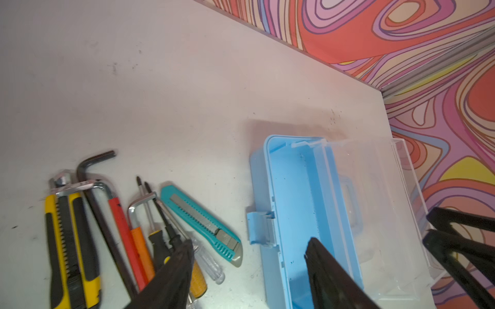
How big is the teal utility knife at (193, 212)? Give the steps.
Real span ≈ 15.6 cm
Edge pixels: (164, 186), (242, 258)
Span in pixels = √((242 − 164)² + (258 − 186)²) = 106 px
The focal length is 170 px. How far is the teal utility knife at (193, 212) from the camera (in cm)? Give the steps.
Distance from the camera = focal length × real span ÷ span in pixels = 170 × 15.6 ÷ 106 = 25.0 cm
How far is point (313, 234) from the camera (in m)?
0.353
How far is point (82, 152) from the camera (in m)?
0.227
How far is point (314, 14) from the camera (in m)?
0.447
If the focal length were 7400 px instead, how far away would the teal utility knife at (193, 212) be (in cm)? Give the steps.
Distance from the camera = focal length × real span ÷ span in pixels = 7400 × 15.6 ÷ 106 = 1089.1 cm
